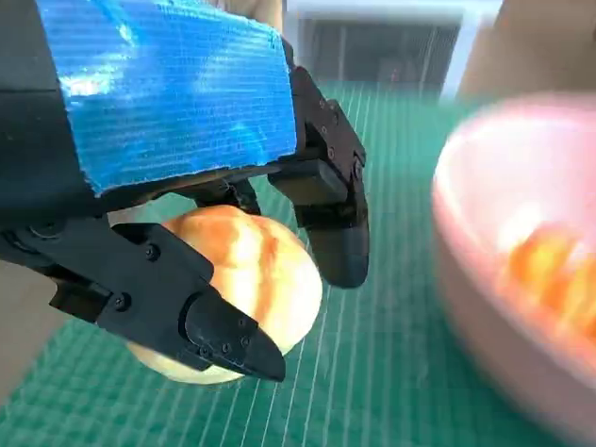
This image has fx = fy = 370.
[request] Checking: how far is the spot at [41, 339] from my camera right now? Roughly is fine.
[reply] 8 in
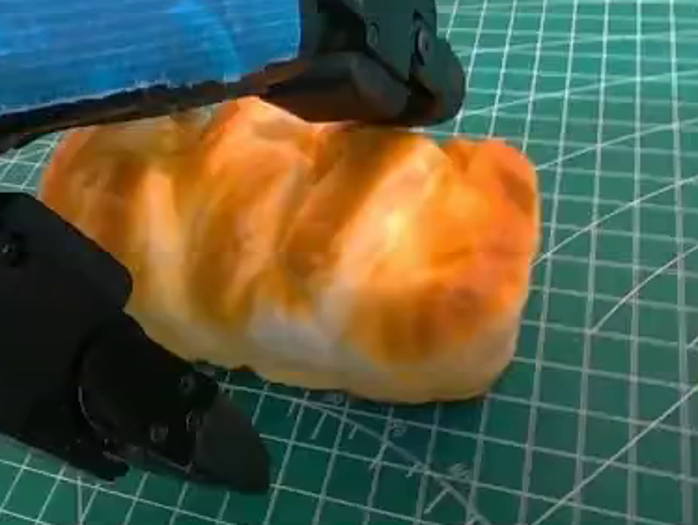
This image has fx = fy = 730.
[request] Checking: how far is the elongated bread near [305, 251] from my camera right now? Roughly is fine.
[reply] 5 in
